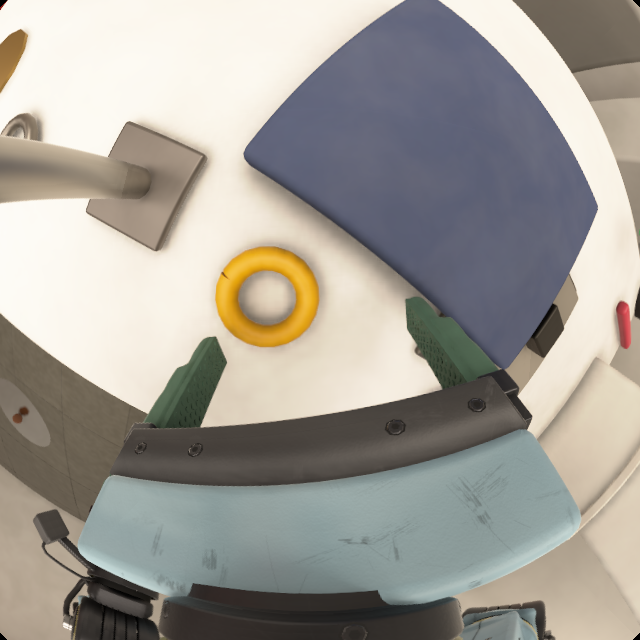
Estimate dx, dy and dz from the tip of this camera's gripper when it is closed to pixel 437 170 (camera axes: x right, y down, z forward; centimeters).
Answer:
(7.3, -9.3, -2.4)

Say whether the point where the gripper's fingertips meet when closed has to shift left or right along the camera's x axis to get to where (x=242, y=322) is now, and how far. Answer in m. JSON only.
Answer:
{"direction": "left", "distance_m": 0.045}

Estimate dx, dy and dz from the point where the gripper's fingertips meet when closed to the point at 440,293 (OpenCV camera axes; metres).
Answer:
(0.080, -0.024, 0.002)

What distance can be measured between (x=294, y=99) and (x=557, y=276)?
232mm

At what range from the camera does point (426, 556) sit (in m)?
0.028

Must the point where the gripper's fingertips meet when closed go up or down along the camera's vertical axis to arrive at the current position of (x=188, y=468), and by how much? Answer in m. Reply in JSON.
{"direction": "down", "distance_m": 0.029}

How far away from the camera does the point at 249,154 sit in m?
0.118

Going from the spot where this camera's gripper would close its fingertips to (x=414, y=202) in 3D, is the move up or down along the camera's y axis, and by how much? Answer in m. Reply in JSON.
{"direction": "up", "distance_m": 0.073}

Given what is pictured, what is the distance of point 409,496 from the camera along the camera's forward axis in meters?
0.040

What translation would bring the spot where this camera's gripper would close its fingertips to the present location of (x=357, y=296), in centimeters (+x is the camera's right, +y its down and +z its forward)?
(3.2, -2.4, 3.9)

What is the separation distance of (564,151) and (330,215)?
21.3cm

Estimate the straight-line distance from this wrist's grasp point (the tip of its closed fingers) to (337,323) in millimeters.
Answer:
49

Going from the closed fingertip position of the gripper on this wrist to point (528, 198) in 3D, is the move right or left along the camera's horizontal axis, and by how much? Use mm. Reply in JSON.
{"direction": "right", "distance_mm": 153}

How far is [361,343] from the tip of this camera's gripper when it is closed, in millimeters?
67

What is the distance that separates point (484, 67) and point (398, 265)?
16.5 centimetres

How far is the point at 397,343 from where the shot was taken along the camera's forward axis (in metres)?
0.213

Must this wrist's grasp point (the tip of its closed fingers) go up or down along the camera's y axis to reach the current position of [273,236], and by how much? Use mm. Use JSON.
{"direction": "up", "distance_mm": 61}

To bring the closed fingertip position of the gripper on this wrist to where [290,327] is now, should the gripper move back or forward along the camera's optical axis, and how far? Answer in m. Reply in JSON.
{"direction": "forward", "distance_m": 0.024}

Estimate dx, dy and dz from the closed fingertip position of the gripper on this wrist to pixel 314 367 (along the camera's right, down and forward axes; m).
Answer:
(0.001, 0.030, 0.056)

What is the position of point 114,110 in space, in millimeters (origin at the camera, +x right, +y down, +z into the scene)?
(-145, -148, 108)
